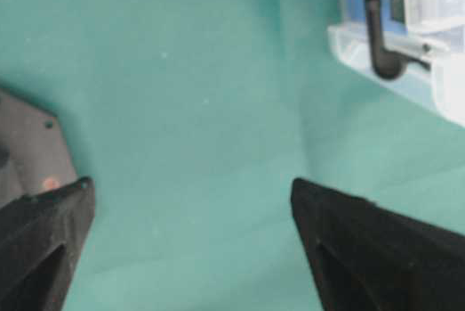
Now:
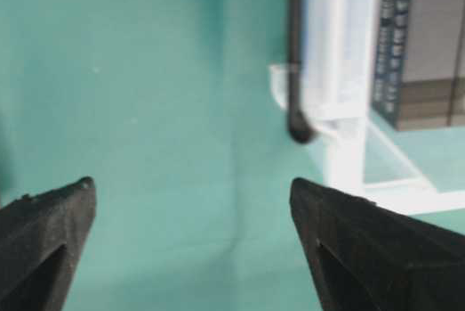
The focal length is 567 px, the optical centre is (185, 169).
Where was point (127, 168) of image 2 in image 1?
[203, 152]
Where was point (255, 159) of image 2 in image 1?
[324, 123]
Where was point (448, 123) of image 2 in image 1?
out of view
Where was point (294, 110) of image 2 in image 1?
[378, 47]
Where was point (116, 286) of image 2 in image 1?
[203, 277]
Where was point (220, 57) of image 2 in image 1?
[280, 26]
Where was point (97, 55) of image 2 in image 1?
[164, 41]
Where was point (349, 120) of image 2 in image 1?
[453, 29]
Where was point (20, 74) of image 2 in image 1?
[93, 71]
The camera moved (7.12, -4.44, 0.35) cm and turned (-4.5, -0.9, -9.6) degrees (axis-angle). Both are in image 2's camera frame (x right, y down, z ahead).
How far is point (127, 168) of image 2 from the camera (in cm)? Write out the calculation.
Match in image 1: (203, 152)
Lens distortion: small
Corrected for the turn = (203, 152) rotated by (4.5, 0.9, 9.6) degrees = (218, 111)
Disparity in x = 218 - 127 = 91 px
Pixels from centre = 218 - 185 = 33 px
Depth = (focal length * move right - pixels from centre * move ahead) / disparity = (567 * 7.12 - 33 * 0.35) / 91 = (4037.04 - 11.55) / 91 = 4025.49 / 91 = 44.2 cm
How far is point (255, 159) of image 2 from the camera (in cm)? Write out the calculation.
Match in image 1: (324, 123)
Lens distortion: small
Corrected for the turn = (324, 123) rotated by (4.5, 0.9, 9.6) degrees = (344, 103)
Disparity in x = 344 - 255 = 89 px
Pixels from centre = 344 - 185 = 159 px
Depth = (focal length * move right - pixels from centre * move ahead) / disparity = (567 * 7.12 - 159 * 0.35) / 89 = (4037.04 - 55.65) / 89 = 3981.39 / 89 = 44.7 cm
